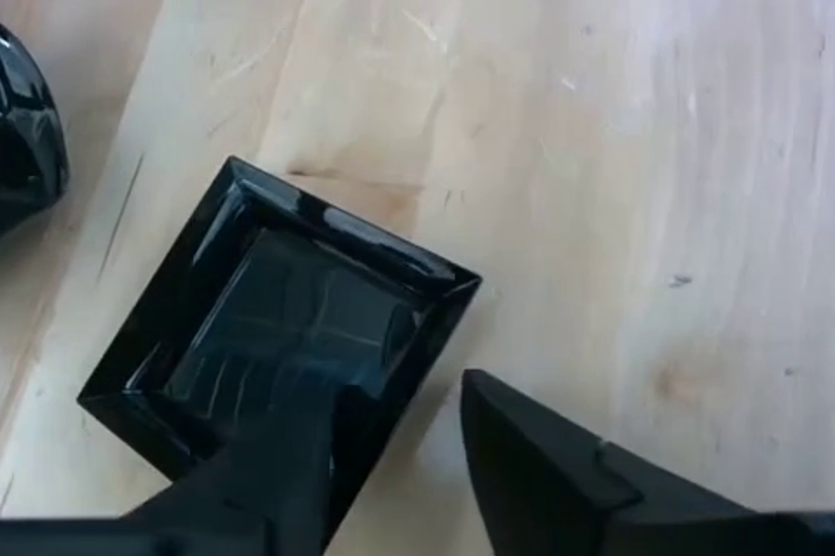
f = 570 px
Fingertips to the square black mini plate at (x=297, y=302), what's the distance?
0.031 m.

